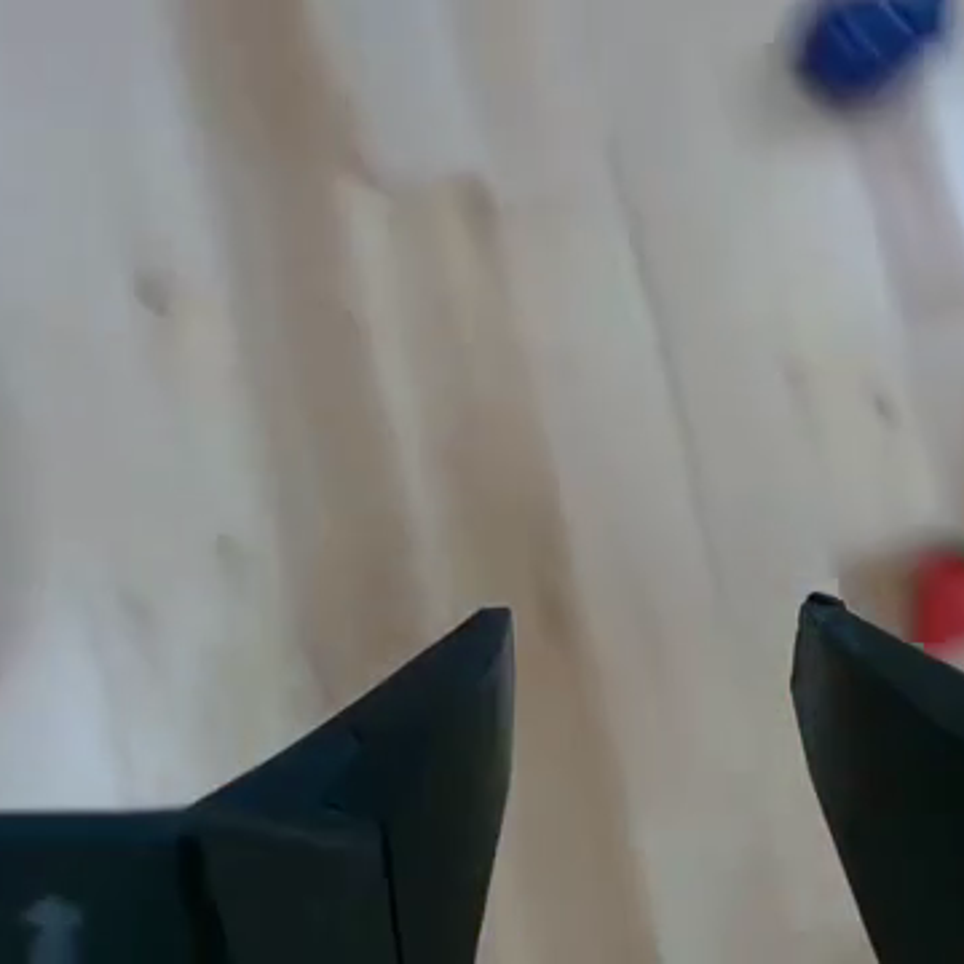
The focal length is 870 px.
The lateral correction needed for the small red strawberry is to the right.
